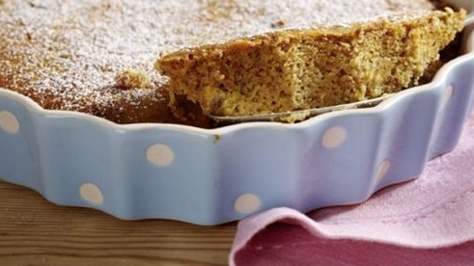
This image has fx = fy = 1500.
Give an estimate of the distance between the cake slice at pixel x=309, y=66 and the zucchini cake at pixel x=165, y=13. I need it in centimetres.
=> That's roughly 11.3 cm.
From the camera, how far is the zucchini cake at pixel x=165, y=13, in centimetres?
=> Estimated at 75.4 cm.
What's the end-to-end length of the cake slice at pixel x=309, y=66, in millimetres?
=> I'd put the cake slice at pixel x=309, y=66 at 129 mm.
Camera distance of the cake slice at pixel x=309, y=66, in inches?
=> The camera is 26.4 in from the cake slice at pixel x=309, y=66.
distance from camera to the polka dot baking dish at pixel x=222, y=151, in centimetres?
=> That's 64.2 cm.
